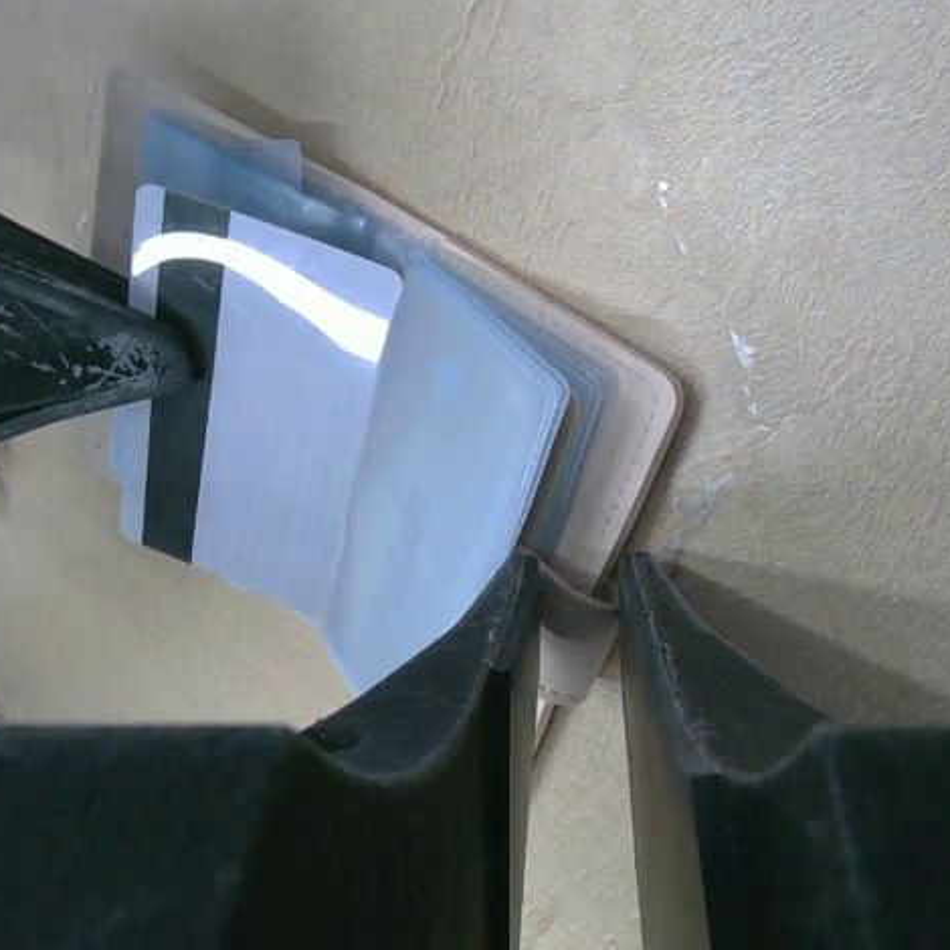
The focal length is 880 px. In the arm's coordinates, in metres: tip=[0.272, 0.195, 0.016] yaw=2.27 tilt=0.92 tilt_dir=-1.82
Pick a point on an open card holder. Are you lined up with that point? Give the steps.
Open card holder: pixel (633, 415)
Where the gripper would land if it went straight down: (583, 567)
Gap right in the picture: about 0.008 m
Gap up in the picture: about 0.027 m
Picture right, in the arm's axes = (cos(yaw), sin(yaw)) = (cos(2.27), sin(2.27)) = (-0.644, 0.765)
Picture up, in the arm's axes = (-sin(yaw), cos(yaw)) = (-0.765, -0.644)
Move = gap right * picture right + gap up * picture up = 0.008 * (-0.644, 0.765) + 0.027 * (-0.765, -0.644) = (-0.026, -0.011) m
Goal = tip + move = (0.272, 0.195) + (-0.026, -0.011) = (0.246, 0.184) m
Distance to move = sqrt((-0.026)^2 + (-0.011)^2) = 0.028 m
Lined up (within 0.02 m)? 0.028 >= 0.02, so no
